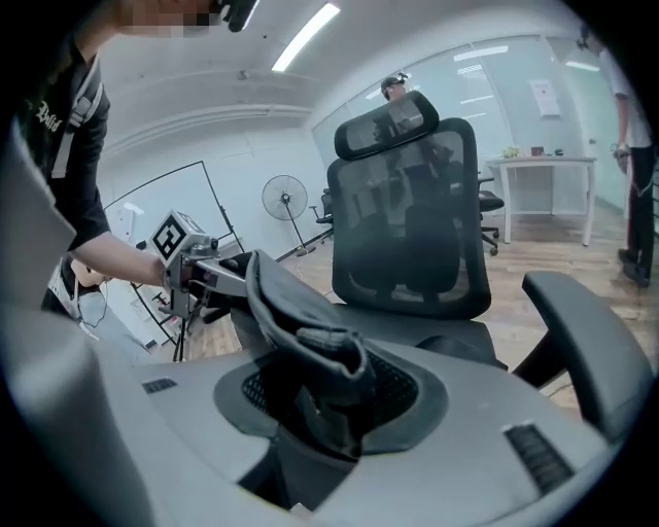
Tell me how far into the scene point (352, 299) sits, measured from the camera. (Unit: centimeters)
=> Roughly 54.2 centimeters
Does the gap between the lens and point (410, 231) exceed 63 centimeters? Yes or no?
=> No
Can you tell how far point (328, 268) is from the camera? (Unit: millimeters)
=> Roughly 1931 millimeters
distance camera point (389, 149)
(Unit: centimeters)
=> Roughly 43.6 centimeters
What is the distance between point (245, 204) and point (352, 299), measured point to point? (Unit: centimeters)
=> Roughly 274.4 centimeters
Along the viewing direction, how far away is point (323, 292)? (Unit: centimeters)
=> Roughly 145.9 centimeters
